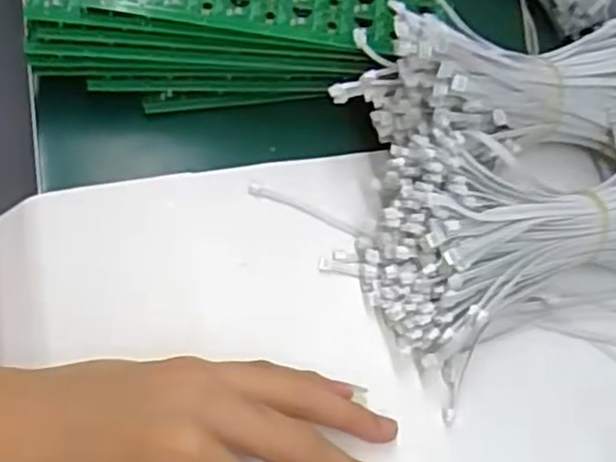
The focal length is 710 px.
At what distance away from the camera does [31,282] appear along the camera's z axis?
38.7 centimetres

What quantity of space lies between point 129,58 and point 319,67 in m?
0.095

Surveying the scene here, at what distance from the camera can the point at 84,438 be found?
23.3 cm

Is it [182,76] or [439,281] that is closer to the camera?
[439,281]

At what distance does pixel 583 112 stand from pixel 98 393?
272mm

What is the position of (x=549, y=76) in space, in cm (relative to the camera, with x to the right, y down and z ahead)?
(11.5, -7.3, 36.2)

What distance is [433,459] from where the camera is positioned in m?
0.303

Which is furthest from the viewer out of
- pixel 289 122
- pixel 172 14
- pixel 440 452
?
pixel 289 122

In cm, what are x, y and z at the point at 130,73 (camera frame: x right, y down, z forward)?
(-9.1, -7.9, 36.5)

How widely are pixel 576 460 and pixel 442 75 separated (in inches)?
7.05

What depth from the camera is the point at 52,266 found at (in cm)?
38.5

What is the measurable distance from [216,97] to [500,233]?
163 mm

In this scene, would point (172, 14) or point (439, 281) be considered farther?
point (172, 14)

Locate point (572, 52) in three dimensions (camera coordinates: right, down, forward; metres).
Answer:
(0.131, -0.087, 0.378)

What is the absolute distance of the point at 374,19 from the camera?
1.201ft

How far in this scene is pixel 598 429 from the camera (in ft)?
1.061

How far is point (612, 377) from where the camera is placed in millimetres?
338

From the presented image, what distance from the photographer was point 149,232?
0.379m

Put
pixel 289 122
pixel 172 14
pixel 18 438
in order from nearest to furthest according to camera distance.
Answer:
1. pixel 18 438
2. pixel 172 14
3. pixel 289 122

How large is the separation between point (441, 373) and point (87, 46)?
0.232 meters

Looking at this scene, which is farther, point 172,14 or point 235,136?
point 235,136

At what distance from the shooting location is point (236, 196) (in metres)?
0.364

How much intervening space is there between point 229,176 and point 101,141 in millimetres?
83
